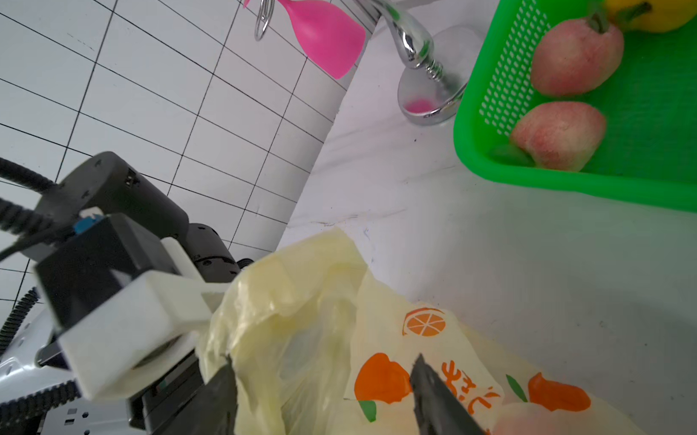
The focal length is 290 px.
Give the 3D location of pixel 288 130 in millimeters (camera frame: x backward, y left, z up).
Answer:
(-672, 147, 193)

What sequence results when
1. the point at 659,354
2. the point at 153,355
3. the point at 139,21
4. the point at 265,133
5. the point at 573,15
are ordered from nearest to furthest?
the point at 153,355, the point at 659,354, the point at 573,15, the point at 139,21, the point at 265,133

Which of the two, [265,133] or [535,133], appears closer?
[535,133]

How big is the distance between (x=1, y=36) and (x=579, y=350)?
0.804 m

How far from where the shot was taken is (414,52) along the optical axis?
415 millimetres

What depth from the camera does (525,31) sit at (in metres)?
0.330

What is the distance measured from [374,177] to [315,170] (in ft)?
0.651

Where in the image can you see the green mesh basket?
[680,173]

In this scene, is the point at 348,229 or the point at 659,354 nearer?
the point at 659,354

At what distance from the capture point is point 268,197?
2.295ft

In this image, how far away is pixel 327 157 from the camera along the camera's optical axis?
2.148 ft

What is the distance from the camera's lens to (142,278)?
82mm

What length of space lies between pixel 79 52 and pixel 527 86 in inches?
25.66

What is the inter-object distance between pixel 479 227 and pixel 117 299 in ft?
1.223

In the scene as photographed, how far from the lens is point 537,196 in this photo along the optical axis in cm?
33.7

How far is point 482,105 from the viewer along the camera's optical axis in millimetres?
320

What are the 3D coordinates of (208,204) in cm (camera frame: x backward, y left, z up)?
(-62.2, 31.8, 2.8)

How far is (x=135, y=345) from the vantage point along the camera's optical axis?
7.5 cm
